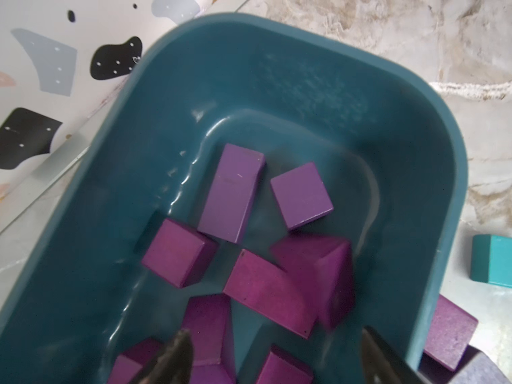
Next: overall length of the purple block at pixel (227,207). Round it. approximately 6 cm
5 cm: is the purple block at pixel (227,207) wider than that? no
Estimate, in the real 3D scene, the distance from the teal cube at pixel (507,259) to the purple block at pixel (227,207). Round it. approximately 17 cm
